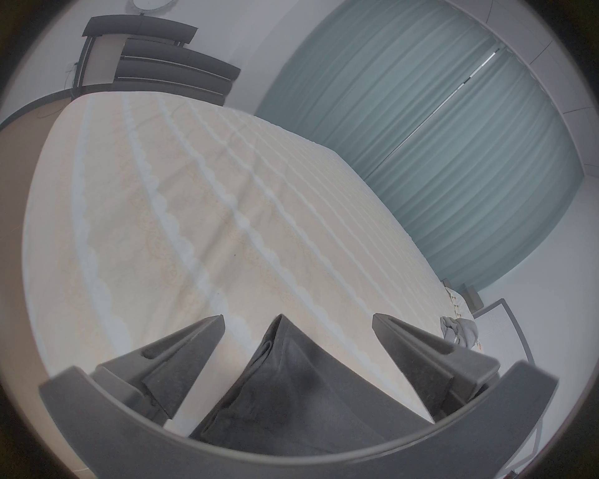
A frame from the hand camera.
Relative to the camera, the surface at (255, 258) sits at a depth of 16.2 centimetres.
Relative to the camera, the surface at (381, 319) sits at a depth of 8.1 centimetres.
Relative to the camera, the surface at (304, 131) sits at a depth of 151.8 centimetres.
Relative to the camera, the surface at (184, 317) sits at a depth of 9.3 centimetres.
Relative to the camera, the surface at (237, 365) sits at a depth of 9.6 centimetres.
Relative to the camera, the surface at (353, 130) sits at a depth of 129.5 centimetres.
